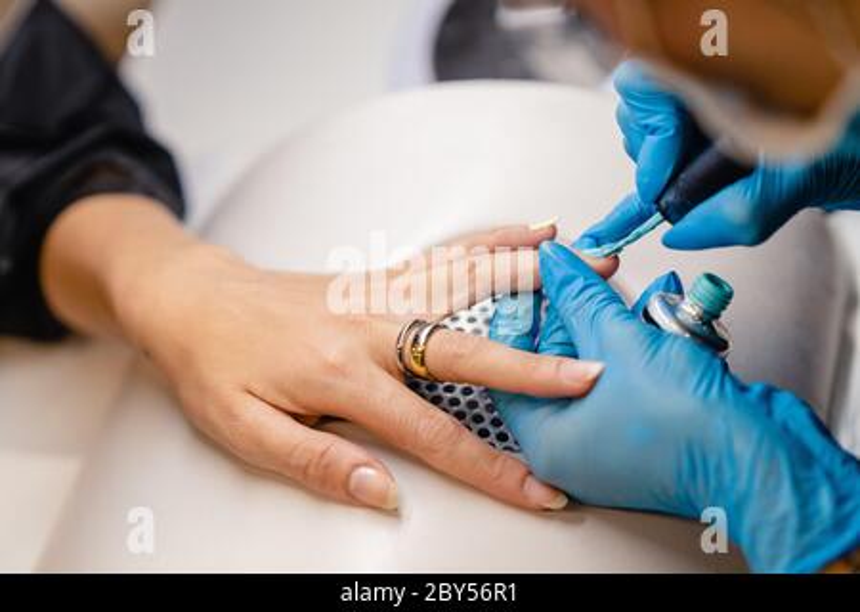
Operator: Quick sanity check: the hand rest cushion more than 98 cm out from the camera? True or false?
Robot: false
Operator: Quick sanity check: the nail polish bottle more than 40 cm out from the camera? True or false?
Robot: true
Operator: Quick sanity check: the stacked ring more than 80 cm out from the camera? True or false?
Robot: false
Operator: Quick sanity check: the black brush handle more than 27 cm out from the camera? True or false?
Robot: true
Operator: Quick sanity check: the surface at (306, 186) more than 30 cm out from the camera? True or false?
Robot: true
